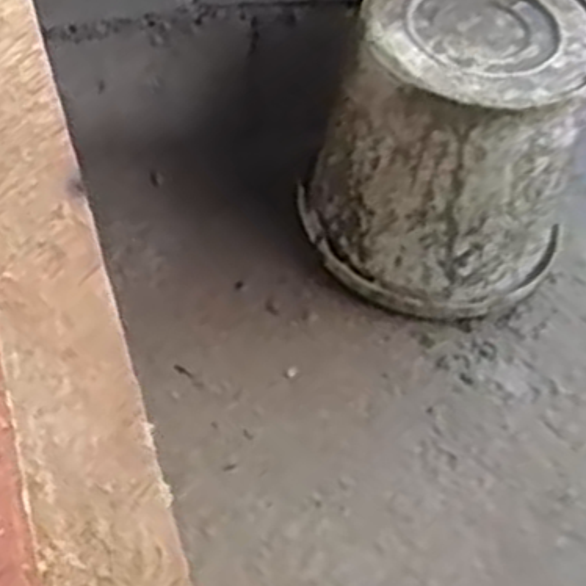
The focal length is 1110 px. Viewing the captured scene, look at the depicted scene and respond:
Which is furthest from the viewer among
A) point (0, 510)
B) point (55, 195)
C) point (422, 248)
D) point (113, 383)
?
point (422, 248)

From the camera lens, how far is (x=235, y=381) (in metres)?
1.216

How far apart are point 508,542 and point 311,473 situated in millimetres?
201

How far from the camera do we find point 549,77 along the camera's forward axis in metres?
1.117

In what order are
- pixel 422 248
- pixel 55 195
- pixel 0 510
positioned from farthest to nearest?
pixel 422 248
pixel 55 195
pixel 0 510

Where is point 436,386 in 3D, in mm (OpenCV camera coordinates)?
(152, 100, 1238)

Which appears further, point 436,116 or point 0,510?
point 436,116

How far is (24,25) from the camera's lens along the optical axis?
738 millimetres

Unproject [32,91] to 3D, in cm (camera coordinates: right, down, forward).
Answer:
(-16.7, -12.9, 69.8)

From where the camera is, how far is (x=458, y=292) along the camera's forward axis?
126.8cm

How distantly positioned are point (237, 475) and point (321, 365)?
6.33 inches

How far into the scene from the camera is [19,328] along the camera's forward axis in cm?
57.6

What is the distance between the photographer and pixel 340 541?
1.121 m

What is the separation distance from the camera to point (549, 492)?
1.178 meters

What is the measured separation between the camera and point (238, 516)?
1.115 metres

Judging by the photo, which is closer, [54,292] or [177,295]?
[54,292]

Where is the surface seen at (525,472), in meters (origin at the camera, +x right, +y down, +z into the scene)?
(0.236, 0.184, 1.194)

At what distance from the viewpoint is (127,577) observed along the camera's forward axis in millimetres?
499

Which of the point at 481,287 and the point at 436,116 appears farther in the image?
the point at 481,287

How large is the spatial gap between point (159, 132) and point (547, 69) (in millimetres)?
498

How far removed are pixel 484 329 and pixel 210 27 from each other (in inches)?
18.95

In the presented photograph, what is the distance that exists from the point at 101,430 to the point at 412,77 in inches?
26.26

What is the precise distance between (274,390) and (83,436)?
0.677 meters
